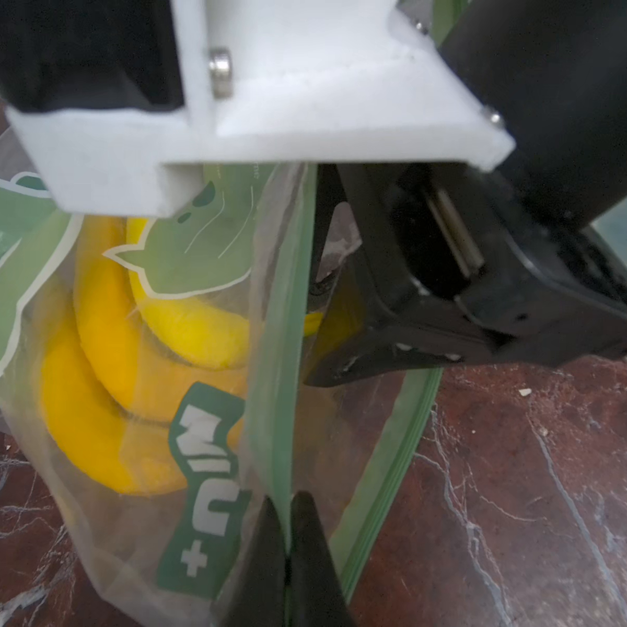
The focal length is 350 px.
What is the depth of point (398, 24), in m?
0.058
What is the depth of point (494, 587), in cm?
14.0
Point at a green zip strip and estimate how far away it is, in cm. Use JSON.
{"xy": [362, 517], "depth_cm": 15.9}
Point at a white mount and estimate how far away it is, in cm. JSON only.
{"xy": [345, 88], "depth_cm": 5.9}
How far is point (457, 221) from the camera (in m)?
0.069
